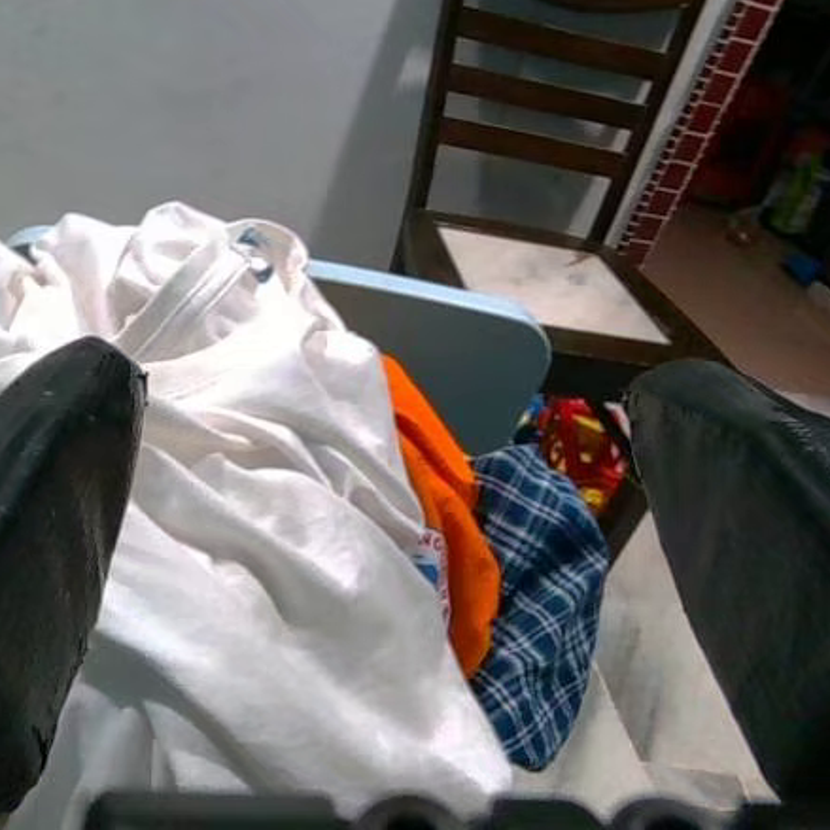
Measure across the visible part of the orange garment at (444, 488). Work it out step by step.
True size ≈ 14.1 cm
Edges: (419, 390), (487, 654)
Apparent size = √((487 - 419)² + (654 - 390)²) = 273 px
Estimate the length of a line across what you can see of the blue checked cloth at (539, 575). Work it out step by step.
True size ≈ 14.6 cm
Edges: (538, 768), (541, 458)
Apparent size = √((541 - 538)² + (768 - 458)²) = 310 px
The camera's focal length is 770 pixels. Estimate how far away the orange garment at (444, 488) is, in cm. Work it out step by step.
Distance = focal length × true size / apparent size = 770 × 14.1 / 273 = 39.8 cm
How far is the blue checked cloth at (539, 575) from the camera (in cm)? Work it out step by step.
Distance = focal length × true size / apparent size = 770 × 14.6 / 310 = 36.3 cm
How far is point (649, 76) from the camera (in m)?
1.149
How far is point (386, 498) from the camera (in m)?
0.300
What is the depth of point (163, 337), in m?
0.291
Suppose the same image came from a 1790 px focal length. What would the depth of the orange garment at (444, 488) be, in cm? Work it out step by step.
Distance = focal length × true size / apparent size = 1790 × 14.1 / 273 = 92.5 cm
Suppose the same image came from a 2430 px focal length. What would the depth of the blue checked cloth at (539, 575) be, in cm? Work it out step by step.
Distance = focal length × true size / apparent size = 2430 × 14.6 / 310 = 114.4 cm
